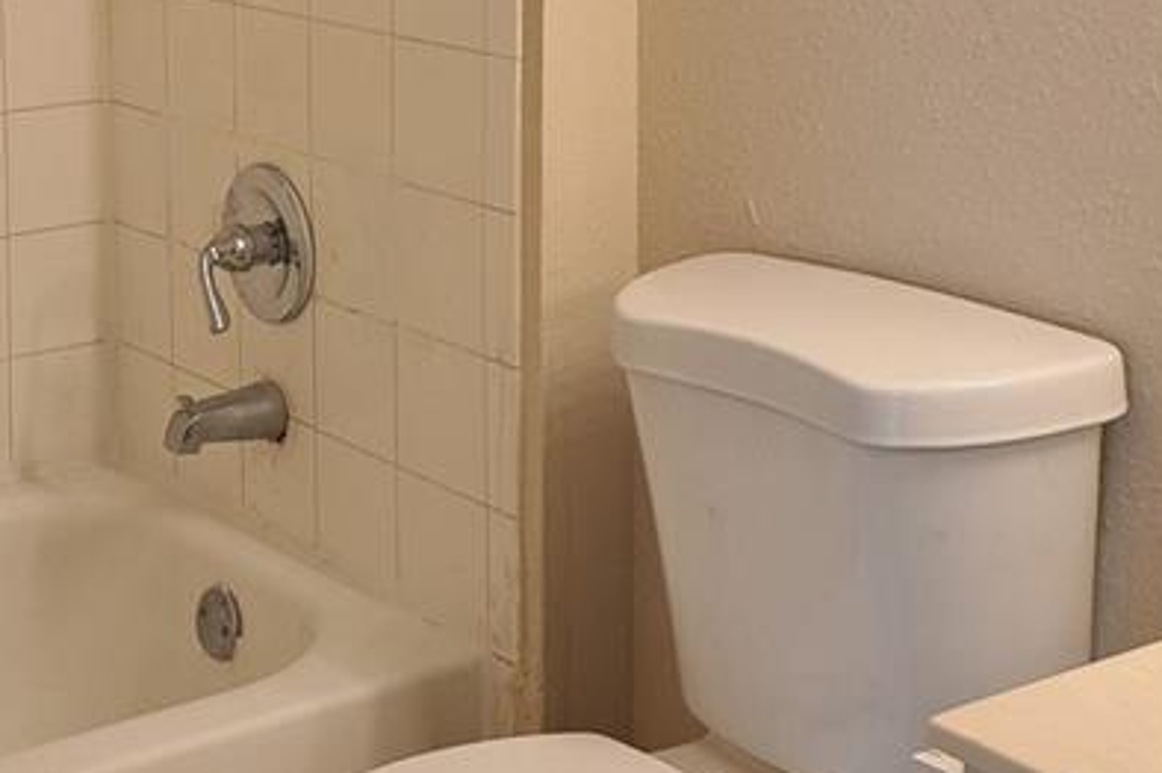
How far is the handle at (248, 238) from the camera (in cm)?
270.0
